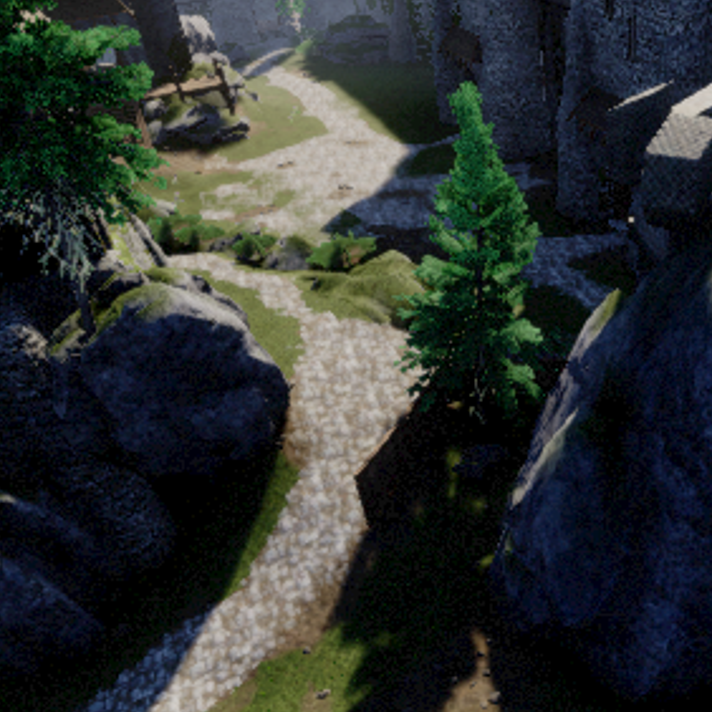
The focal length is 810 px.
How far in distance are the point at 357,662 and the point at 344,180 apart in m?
36.7

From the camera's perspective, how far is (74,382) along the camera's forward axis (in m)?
23.2

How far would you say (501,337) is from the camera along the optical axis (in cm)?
2399

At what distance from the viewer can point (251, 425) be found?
26182mm

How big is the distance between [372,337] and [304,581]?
11.0m

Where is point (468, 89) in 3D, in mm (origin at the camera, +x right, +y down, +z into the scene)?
(3164, -6976, 22686)

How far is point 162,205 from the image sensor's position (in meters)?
44.2

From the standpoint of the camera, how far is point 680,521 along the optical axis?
16.9 meters

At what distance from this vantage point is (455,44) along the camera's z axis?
5572cm

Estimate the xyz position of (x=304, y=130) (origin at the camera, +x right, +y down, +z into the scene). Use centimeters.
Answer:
(-323, -1604, 6374)

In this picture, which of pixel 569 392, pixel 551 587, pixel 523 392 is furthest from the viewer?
pixel 523 392

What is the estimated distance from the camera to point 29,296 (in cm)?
2696

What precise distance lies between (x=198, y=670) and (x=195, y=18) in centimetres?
6247

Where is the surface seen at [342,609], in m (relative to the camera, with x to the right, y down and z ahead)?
(-0.37, 7.40, 22.98)

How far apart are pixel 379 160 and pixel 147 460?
35082 mm

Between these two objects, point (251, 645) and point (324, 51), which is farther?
point (324, 51)

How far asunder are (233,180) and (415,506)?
3563cm

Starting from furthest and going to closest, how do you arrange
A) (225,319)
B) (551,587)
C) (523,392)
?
1. (523,392)
2. (225,319)
3. (551,587)

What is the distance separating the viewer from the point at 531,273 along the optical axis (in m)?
38.7

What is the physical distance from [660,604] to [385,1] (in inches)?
3010

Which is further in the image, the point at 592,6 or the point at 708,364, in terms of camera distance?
the point at 592,6

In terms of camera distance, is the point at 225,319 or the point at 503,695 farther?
the point at 225,319

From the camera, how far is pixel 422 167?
175ft
